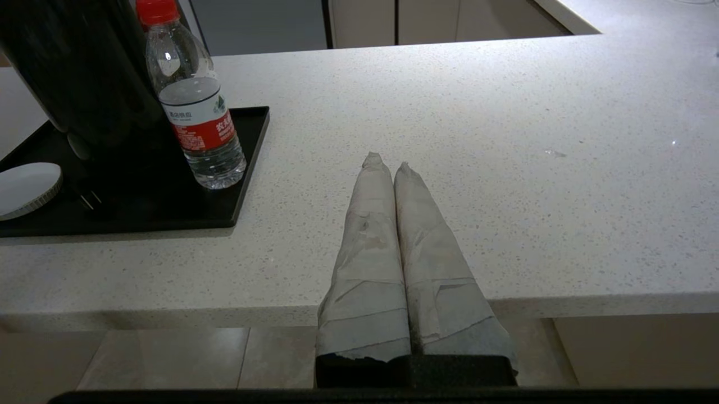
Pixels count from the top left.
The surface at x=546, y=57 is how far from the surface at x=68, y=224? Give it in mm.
Approx. 750 millimetres
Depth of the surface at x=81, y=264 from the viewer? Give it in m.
Approx. 0.356 metres
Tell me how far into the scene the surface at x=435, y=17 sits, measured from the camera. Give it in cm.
Approx. 179.3 centimetres
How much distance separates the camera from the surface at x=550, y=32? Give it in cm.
Approx. 95.0 centimetres
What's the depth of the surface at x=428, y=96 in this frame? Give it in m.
Approx. 0.558 metres
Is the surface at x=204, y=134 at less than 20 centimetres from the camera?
No
